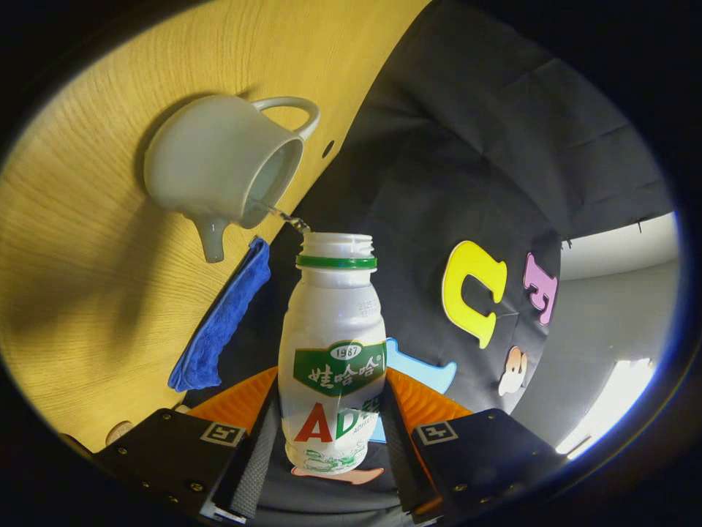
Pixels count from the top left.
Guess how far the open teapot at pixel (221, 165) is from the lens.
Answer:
It's 7.6 cm away.
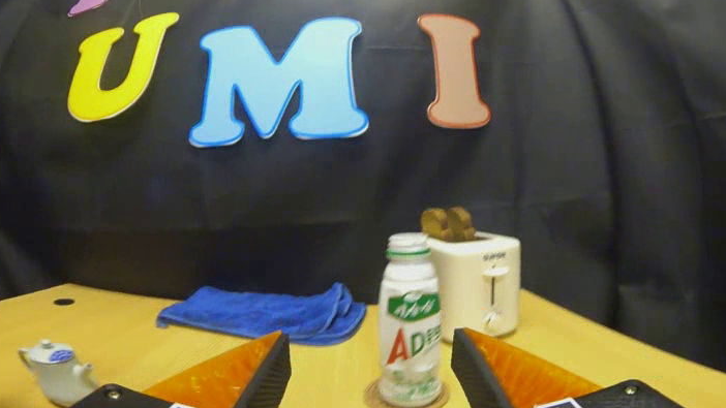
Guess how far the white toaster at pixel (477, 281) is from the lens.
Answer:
It's 39.7 cm away.
